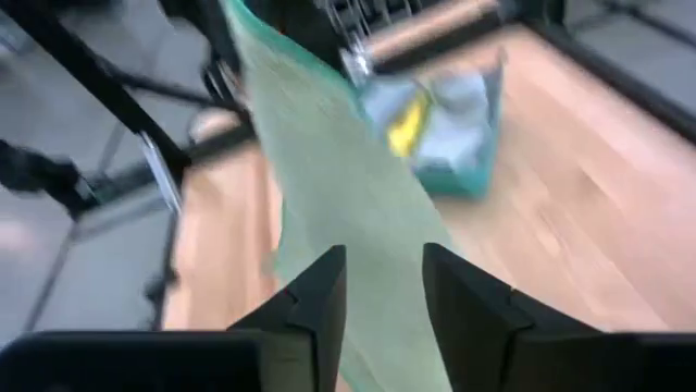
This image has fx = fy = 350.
Determine whether the spot at pixel column 567, row 258 is located at a distance greater than 500 mm from the camera.
1. No
2. Yes
Answer: 1
If I drew a straight line from the spot at pixel column 175, row 208 to the spot at pixel column 121, row 194, how long would it be?
1. 178 mm
2. 382 mm
Answer: 1
Can you tell me which is farther away, the spot at pixel column 538, row 282 or the spot at pixel column 175, row 208?
1. the spot at pixel column 538, row 282
2. the spot at pixel column 175, row 208
Answer: 2
